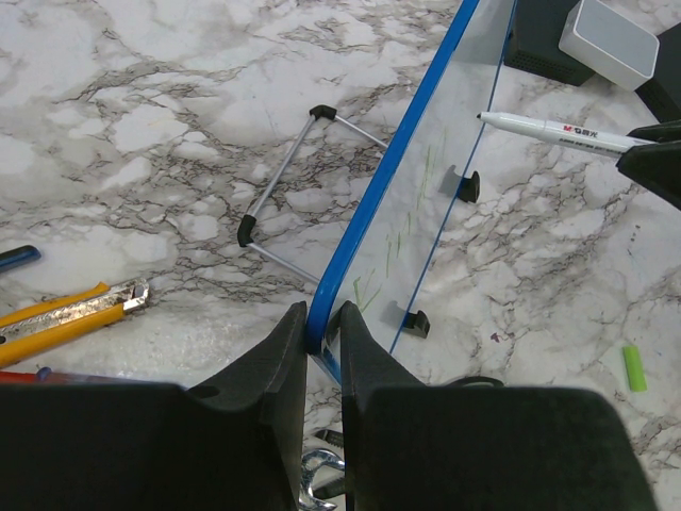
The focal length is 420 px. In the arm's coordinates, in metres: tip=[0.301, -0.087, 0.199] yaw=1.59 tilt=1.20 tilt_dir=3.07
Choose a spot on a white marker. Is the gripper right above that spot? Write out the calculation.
White marker: pixel (561, 133)
Where the gripper would land: (325, 313)
Error right in the picture ≈ 0.109 m
Error up in the picture ≈ 0.087 m
Picture right, in the arm's axes = (cos(yaw), sin(yaw)) = (cos(1.59), sin(1.59)) = (-0.019, 1.000)
Picture up, in the arm's axes = (-sin(yaw), cos(yaw)) = (-1.000, -0.019)
Move = error right * picture right + error up * picture up = 0.109 * (-0.019, 1.000) + 0.087 * (-1.000, -0.019) = (-0.089, 0.107) m
Goal = tip + move = (0.301, -0.087) + (-0.089, 0.107) = (0.212, 0.020) m
Distance to move = sqrt((-0.089)^2 + 0.107^2) = 0.139 m
Lined up (within 0.02 m)? 0.139 >= 0.02, so no
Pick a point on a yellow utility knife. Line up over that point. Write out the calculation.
Yellow utility knife: pixel (40, 327)
Where the gripper would land: (325, 313)
Error right in the picture ≈ -0.161 m
Error up in the picture ≈ 0.017 m, after correcting for the viewing angle (in raw pixels, the point is below the landing spot)
Picture right, in the arm's axes = (cos(yaw), sin(yaw)) = (cos(1.59), sin(1.59)) = (-0.019, 1.000)
Picture up, in the arm's axes = (-sin(yaw), cos(yaw)) = (-1.000, -0.019)
Move = error right * picture right + error up * picture up = -0.161 * (-0.019, 1.000) + 0.017 * (-1.000, -0.019) = (-0.014, -0.161) m
Goal = tip + move = (0.301, -0.087) + (-0.014, -0.161) = (0.287, -0.248) m
Distance to move = sqrt((-0.014)^2 + (-0.161)^2) = 0.162 m
Lined up before the move (within 0.02 m)? 0.162 >= 0.02, so no
